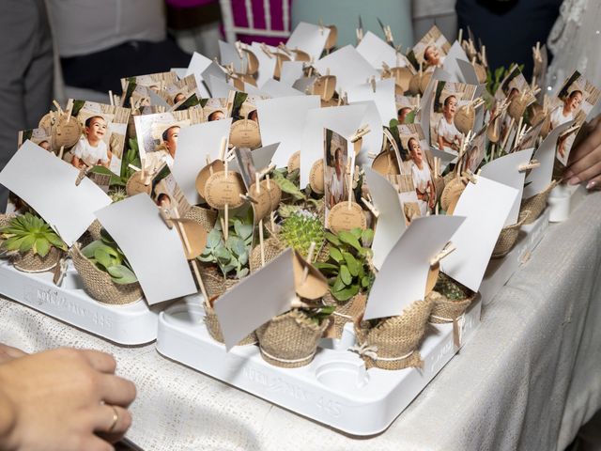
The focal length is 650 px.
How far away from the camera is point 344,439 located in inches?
27.8

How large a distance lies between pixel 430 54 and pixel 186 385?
102 centimetres

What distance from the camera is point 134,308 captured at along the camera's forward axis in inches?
33.9

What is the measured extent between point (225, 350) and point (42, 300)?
351 millimetres

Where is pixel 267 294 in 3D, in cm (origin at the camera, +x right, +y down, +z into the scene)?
(-3, 7, 68)

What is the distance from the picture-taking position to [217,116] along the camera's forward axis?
105cm

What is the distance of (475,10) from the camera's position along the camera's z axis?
2.03m

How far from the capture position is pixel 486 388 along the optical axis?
769mm

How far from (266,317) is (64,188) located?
0.40 metres

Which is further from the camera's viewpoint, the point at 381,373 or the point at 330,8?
the point at 330,8

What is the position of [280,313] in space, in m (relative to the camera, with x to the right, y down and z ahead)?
(-0.02, 0.10, 0.71)

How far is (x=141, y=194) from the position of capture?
2.47ft

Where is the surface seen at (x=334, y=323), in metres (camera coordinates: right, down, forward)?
(0.04, 0.12, 0.82)

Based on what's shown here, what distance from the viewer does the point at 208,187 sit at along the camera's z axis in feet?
2.72

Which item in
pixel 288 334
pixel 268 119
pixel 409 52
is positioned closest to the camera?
pixel 288 334

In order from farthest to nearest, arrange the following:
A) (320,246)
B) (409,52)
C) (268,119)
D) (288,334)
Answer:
(409,52), (268,119), (320,246), (288,334)

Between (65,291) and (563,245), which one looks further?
(563,245)

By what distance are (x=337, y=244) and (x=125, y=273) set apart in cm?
27

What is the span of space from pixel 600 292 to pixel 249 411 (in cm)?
79

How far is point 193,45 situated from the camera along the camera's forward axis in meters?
3.19

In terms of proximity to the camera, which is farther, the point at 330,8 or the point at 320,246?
the point at 330,8

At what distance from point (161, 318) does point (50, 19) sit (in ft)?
6.76

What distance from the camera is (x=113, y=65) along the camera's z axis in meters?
2.47
